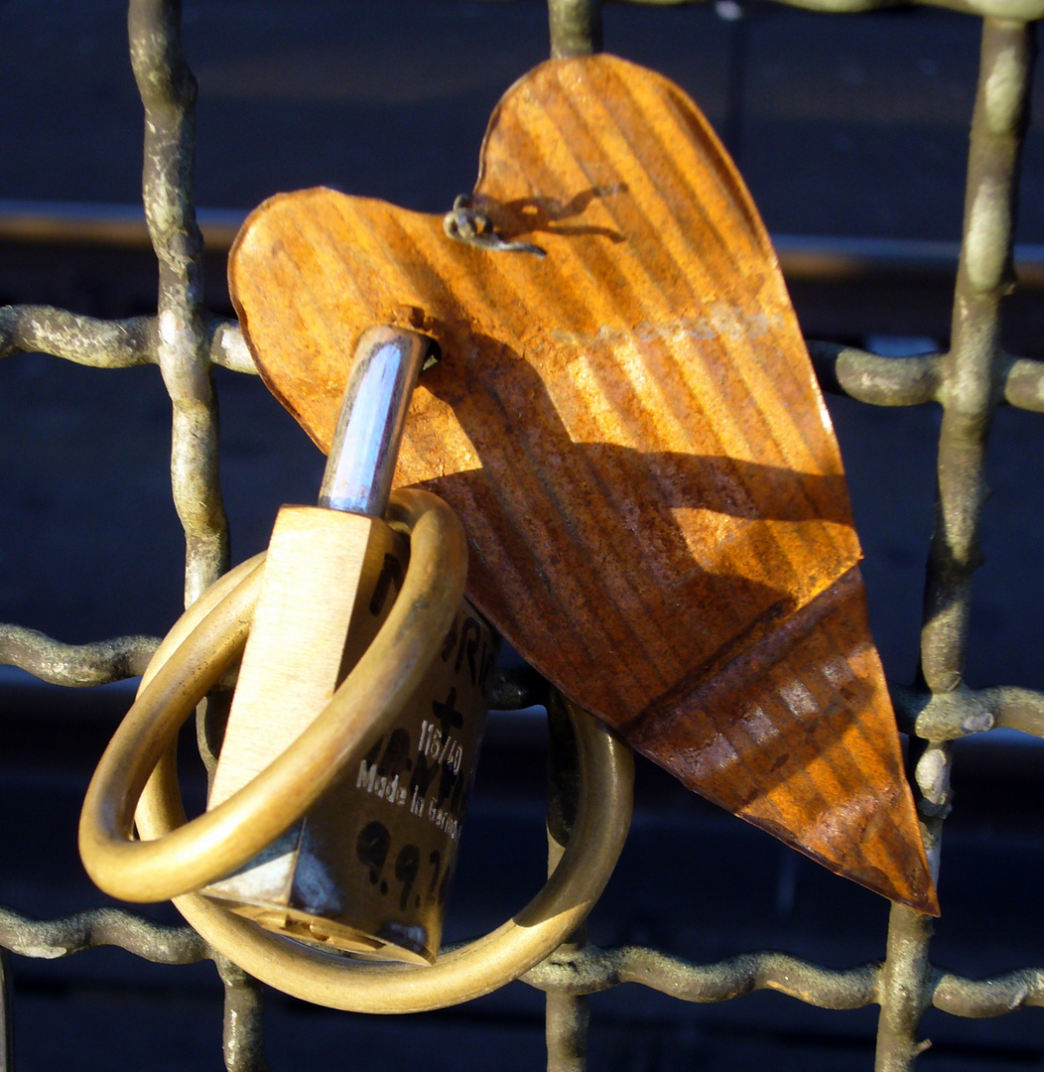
The object referred to as the heart-shaped metal tag is roughly 84 mm long.
At full length, the padlock near column 302, row 667 measures close to 54 mm.
The brass ring near column 387, row 979 is approximately 44 mm in width.
The depth of the padlock shackle is 147 mm.
